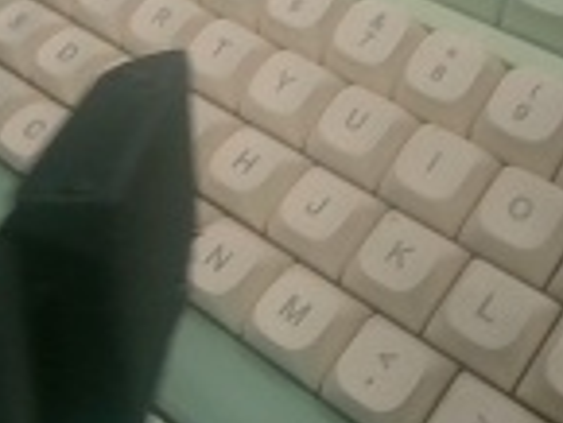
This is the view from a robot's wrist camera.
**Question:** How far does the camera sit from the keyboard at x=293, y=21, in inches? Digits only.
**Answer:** 7.1

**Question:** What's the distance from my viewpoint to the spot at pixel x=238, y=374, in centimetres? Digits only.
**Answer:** 15.5

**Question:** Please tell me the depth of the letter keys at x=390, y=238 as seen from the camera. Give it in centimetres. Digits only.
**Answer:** 15.6

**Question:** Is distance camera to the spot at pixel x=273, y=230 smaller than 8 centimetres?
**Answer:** No

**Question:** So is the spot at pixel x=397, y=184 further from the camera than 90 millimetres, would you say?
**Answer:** Yes

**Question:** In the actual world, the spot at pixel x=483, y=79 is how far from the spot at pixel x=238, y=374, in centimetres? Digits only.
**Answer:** 7.2

